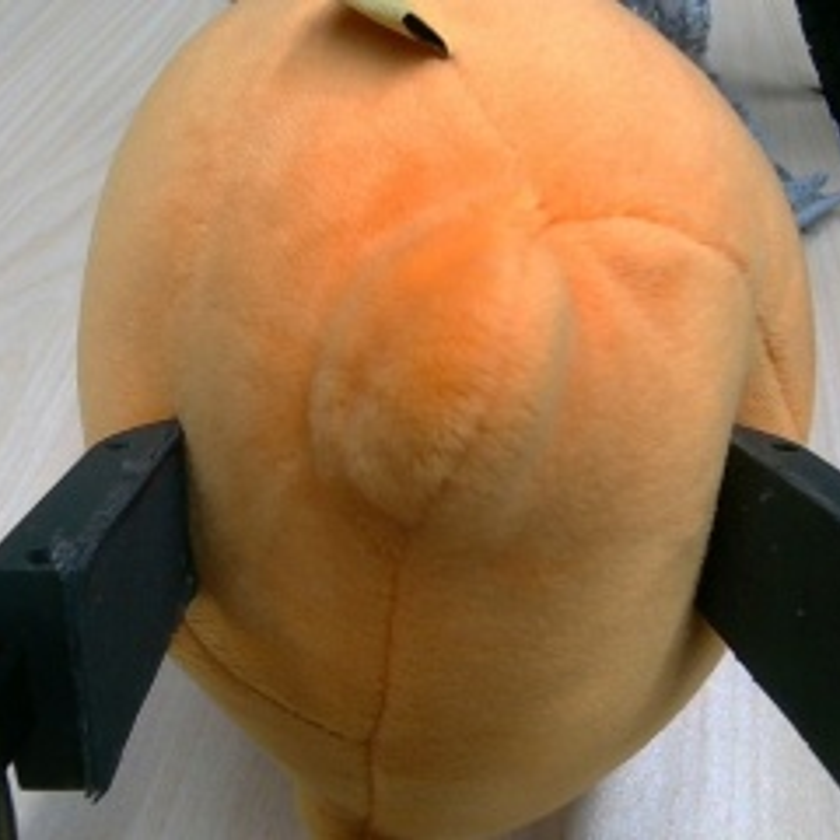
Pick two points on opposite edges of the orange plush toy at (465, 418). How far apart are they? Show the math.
Real size ≈ 9.2 cm
Edge pixels: (85, 418), (806, 418)
Size in pixels = 806 − 85 = 721 px
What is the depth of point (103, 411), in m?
0.096
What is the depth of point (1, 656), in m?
0.064
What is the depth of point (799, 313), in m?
0.093
